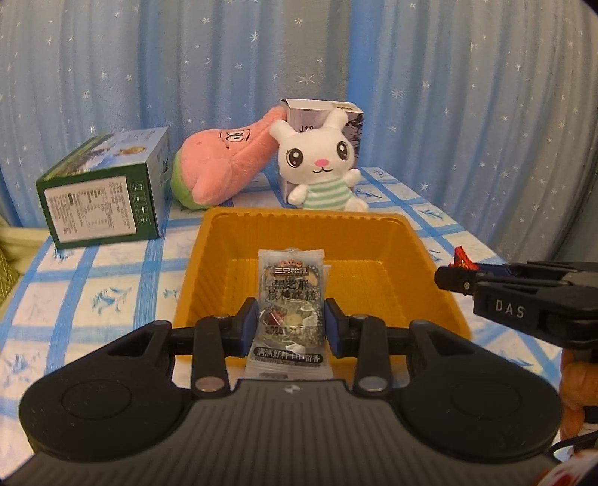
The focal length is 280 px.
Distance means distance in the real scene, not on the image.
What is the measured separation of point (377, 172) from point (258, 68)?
0.41 m

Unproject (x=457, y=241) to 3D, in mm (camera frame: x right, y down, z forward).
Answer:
(308, 9, 454)

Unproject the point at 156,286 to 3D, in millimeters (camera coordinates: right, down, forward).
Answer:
(-172, 63, 324)

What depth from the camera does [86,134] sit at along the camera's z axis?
0.61m

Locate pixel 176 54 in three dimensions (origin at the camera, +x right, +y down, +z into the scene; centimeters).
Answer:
(-28.9, -45.6, 54.7)

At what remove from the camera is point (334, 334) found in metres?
0.10

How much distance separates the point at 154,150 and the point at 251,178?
0.18 m

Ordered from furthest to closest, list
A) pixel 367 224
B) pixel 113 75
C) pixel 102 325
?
pixel 113 75 → pixel 367 224 → pixel 102 325

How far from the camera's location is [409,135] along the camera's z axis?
690 mm

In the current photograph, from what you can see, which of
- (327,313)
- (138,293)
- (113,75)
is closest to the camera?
(327,313)

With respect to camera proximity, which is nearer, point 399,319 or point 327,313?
point 327,313

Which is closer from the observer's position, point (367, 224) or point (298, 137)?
point (367, 224)

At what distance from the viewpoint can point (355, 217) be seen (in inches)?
14.20

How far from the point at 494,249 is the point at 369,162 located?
2.524ft

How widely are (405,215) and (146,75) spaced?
72.4cm

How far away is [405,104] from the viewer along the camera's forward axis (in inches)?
25.51

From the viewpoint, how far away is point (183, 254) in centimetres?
38.1

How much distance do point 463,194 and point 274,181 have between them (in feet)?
2.00

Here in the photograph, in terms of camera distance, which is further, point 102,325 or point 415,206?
point 415,206

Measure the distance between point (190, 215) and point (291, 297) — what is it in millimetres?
376

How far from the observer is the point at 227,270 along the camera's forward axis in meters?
0.35

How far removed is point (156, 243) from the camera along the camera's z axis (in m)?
0.39

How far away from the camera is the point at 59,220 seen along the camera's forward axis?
32.9 centimetres
